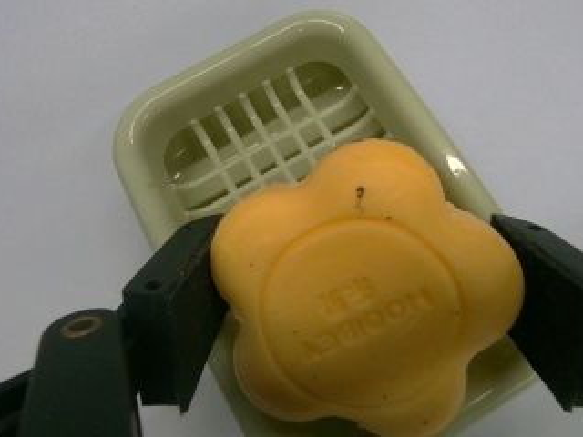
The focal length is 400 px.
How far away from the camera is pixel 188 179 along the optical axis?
129 mm

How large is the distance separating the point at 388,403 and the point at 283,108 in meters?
0.095

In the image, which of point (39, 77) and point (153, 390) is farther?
point (39, 77)

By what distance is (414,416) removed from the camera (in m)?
0.069

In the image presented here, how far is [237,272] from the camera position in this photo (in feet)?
0.231

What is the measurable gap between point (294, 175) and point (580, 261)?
0.080m

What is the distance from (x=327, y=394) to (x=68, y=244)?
11.6cm

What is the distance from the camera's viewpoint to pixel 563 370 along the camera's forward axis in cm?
6.8

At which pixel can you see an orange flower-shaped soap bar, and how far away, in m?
(367, 292), 0.065 m

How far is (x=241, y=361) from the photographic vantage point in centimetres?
7.2

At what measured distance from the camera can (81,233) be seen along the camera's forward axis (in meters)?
0.145

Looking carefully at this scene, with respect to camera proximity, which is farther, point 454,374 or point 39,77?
point 39,77

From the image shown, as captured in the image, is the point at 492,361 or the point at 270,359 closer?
the point at 270,359

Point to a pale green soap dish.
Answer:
(192, 117)

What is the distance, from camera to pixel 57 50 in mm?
164

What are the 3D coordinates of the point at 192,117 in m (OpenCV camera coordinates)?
(-0.031, -0.032, 0.126)

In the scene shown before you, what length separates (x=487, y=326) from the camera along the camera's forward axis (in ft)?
0.221

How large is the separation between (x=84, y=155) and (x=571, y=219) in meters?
0.176

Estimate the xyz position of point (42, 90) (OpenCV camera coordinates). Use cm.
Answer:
(-9.7, -5.0, 16.0)
